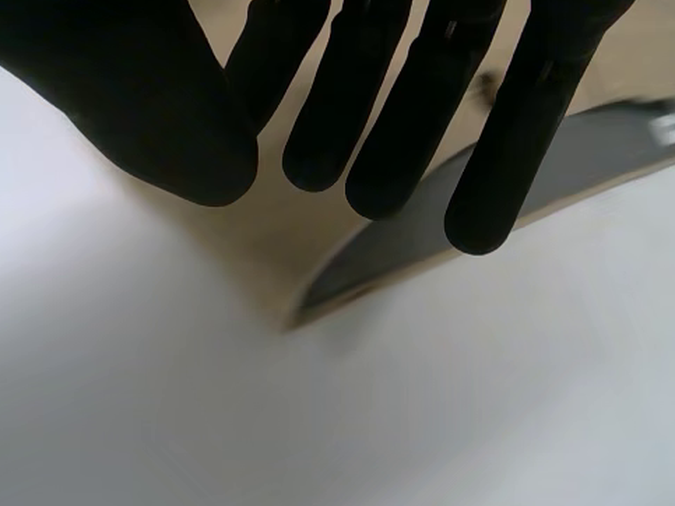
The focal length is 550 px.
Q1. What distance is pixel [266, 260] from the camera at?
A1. Looks like 20.8 cm.

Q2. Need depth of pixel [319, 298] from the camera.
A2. The depth is 21.3 cm.

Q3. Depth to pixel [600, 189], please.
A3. It's 26.9 cm away.

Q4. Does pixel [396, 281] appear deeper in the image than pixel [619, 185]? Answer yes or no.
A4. no

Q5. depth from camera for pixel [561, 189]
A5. 26.3 cm, roughly.

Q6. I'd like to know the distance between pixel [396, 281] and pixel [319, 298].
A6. roughly 3.3 cm

